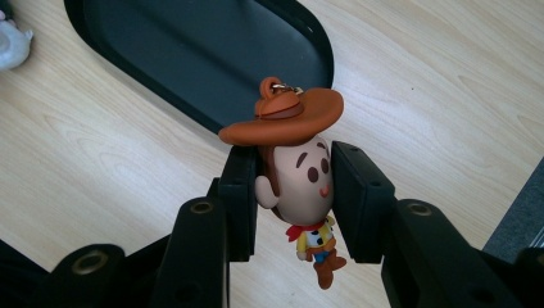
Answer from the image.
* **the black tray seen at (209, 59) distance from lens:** 30 centimeters.
